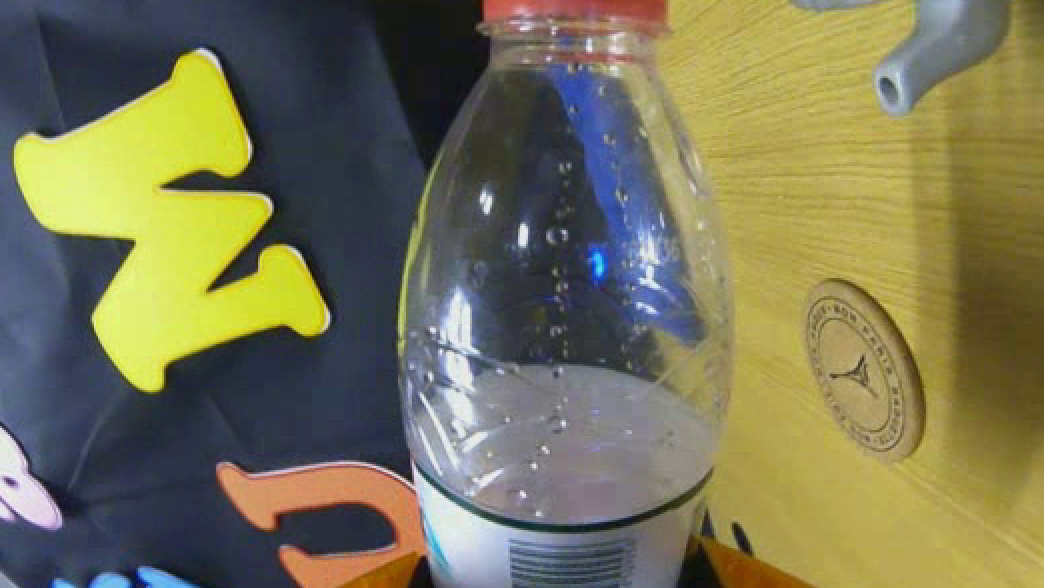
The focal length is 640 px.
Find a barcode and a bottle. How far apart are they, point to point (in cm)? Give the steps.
Barcode: at (573, 579), depth ~ 9.8 cm
Bottle: at (563, 293), depth ~ 8.9 cm
Offset in the image plane ~ 5.5 cm
Depth offset = 9.8 - 8.9 = 0.9 cm
Total distance = sqrt(offset in the image plane**2 + depth offset**2) = sqrt(5.5**2 + 0.9**2) = 5.6 cm
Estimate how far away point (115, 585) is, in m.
0.733
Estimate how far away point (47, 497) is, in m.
0.670
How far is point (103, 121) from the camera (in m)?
0.555
